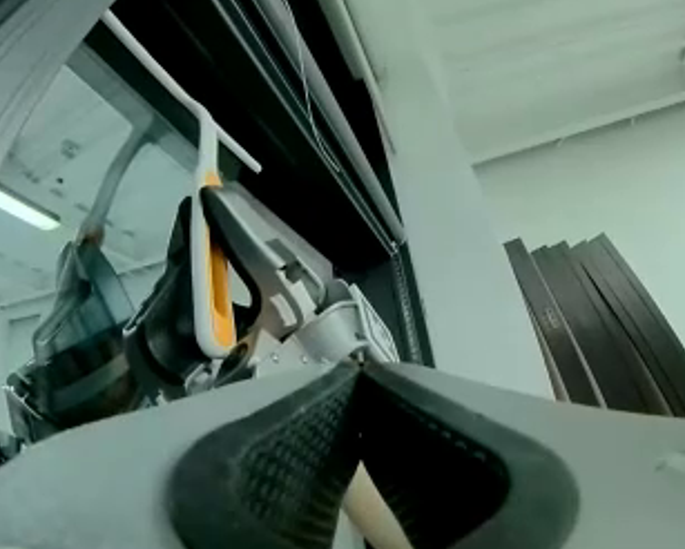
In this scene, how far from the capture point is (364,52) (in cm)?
105.1

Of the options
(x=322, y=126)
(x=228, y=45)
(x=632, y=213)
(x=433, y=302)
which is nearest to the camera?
(x=228, y=45)

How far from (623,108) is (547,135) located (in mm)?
609

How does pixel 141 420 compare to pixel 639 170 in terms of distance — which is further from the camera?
pixel 639 170

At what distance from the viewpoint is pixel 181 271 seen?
199 millimetres

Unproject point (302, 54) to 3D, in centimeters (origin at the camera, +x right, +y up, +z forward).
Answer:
(-5.4, 27.5, 36.4)

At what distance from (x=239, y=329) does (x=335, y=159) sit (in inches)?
14.49

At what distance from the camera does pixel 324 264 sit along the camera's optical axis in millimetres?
868

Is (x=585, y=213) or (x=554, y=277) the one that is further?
(x=585, y=213)

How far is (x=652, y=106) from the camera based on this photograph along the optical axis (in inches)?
61.89

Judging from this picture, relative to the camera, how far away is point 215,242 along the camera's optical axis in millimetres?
207

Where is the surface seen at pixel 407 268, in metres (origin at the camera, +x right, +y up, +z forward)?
(0.167, 0.012, 0.867)

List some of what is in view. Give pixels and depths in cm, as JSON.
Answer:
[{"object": "squeegee", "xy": [210, 262], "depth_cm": 19.6}]

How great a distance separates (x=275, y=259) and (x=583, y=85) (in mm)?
2375

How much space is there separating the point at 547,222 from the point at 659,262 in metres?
0.72

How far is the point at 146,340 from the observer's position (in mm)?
170

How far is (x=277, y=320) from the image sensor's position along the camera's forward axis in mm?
199

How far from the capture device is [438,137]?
0.98 m
